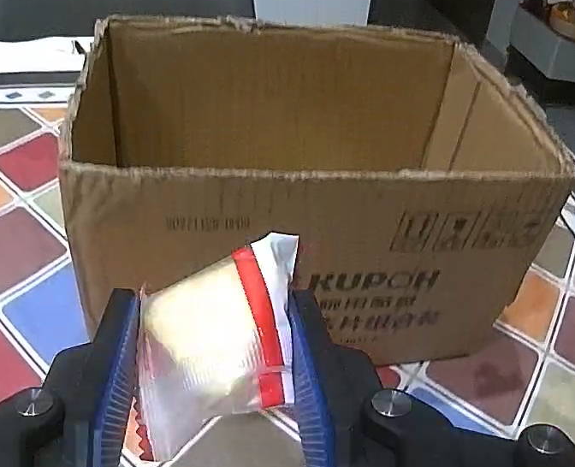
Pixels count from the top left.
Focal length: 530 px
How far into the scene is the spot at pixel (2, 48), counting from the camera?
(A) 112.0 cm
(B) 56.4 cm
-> B
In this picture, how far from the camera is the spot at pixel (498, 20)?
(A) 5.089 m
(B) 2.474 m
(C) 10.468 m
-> B
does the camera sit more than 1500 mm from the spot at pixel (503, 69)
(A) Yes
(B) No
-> A
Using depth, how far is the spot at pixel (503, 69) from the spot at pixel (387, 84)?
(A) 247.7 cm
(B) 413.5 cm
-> A
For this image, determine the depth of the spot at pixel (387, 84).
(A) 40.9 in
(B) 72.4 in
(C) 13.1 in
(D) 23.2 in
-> C
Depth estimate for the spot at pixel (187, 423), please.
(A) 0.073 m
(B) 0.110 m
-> B
